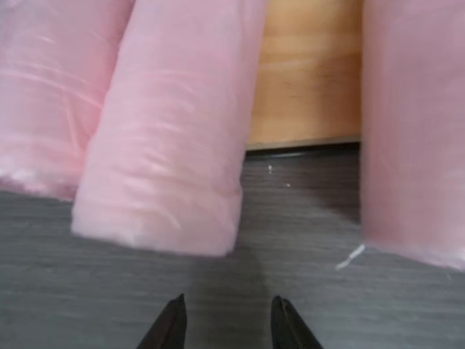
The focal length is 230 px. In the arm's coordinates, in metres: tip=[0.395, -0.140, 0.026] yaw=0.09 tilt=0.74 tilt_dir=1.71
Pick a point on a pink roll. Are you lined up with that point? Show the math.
Pink roll: at (451, 155)
Spot straight below the gripper: (225, 307)
Error right in the image ≈ 0.067 m
Error up in the image ≈ 0.047 m
Image right, in the arm's axes = (cos(yaw), sin(yaw)) = (cos(0.09), sin(0.09)) = (0.996, 0.090)
Image up, in the arm's axes = (-sin(yaw), cos(yaw)) = (-0.090, 0.996)
Move = error right * image right + error up * image up = 0.067 * (0.996, 0.090) + 0.047 * (-0.090, 0.996) = (0.063, 0.053) m
New position = tip + move = (0.395, -0.140) + (0.063, 0.053) = (0.458, -0.087) m
Length of the move = sqrt(0.063^2 + 0.053^2) = 0.082 m
Lined up (within 0.02 m)? 0.082 >= 0.02, so no
